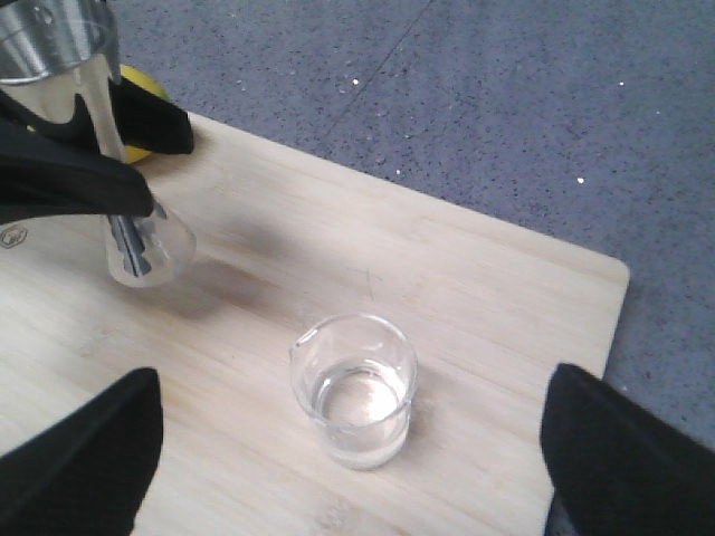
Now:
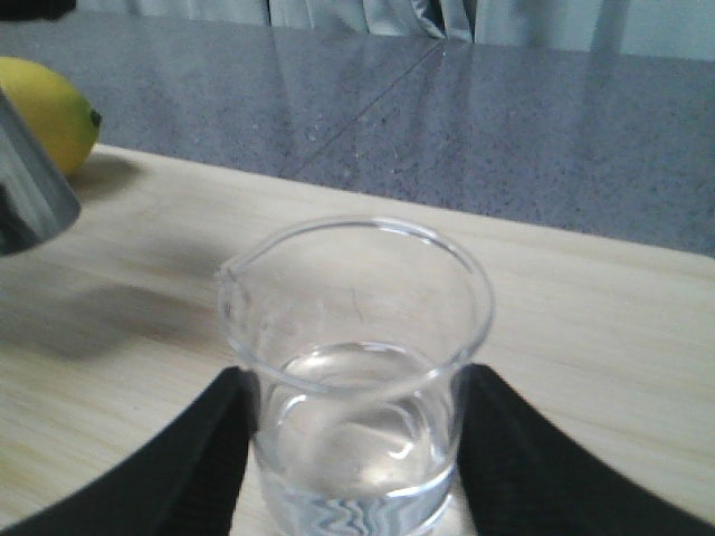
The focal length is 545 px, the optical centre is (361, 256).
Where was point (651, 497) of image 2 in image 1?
on the gripper
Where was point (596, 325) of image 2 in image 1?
[523, 314]
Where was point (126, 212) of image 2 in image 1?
[202, 187]
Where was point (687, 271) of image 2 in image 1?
[599, 273]
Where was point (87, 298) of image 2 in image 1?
[189, 269]
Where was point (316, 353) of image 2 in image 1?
[340, 339]
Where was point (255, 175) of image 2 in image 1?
[296, 151]
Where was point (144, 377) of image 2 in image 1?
[235, 335]
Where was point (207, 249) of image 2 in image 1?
[264, 228]
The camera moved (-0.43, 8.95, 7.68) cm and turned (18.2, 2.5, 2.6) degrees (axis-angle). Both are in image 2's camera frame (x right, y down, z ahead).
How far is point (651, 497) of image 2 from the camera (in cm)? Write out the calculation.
Match in image 1: it moves with the camera, so can't triangulate
Depth by eye ~ 7.0 cm
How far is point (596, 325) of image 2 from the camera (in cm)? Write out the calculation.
Match in image 1: (523, 314)
Lens distortion: small
Without the rotation = (523, 314) rotated by (-18.2, -2.5, -2.6) degrees = (517, 492)
Parallax in y = 492 - 325 = 167 px
Pixels from centre = 492 - 256 = 236 px
Depth = (focal length * move down - pixels from centre * move ahead) / parallax = (545 * 8.95 - 236 * 7.68) / 167 = (4877.75 - 1812.48) / 167 = 3065.27 / 167 = 18.4 cm
